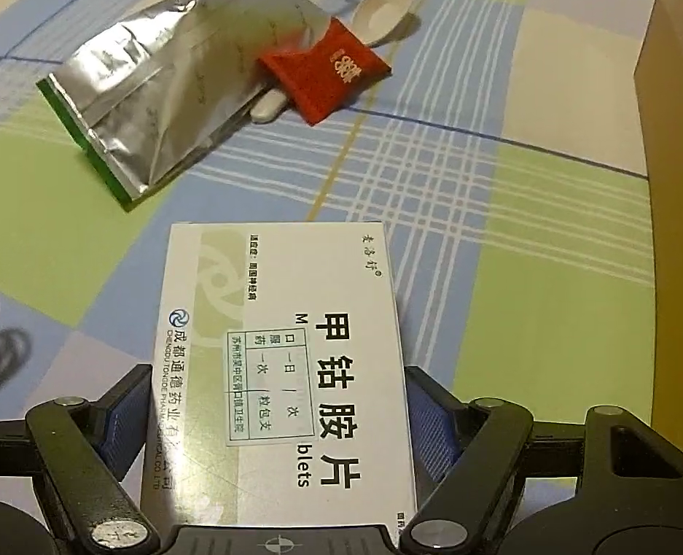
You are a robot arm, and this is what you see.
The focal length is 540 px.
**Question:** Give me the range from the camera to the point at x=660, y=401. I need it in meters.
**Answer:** 0.174 m

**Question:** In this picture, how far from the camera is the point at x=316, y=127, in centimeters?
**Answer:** 27.3 cm

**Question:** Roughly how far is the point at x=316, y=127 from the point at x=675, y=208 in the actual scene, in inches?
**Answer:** 7.0 in

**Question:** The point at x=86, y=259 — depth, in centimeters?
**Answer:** 22.2 cm

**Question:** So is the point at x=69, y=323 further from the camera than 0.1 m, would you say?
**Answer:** Yes

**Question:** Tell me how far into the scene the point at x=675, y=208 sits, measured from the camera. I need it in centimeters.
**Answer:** 20.5 cm

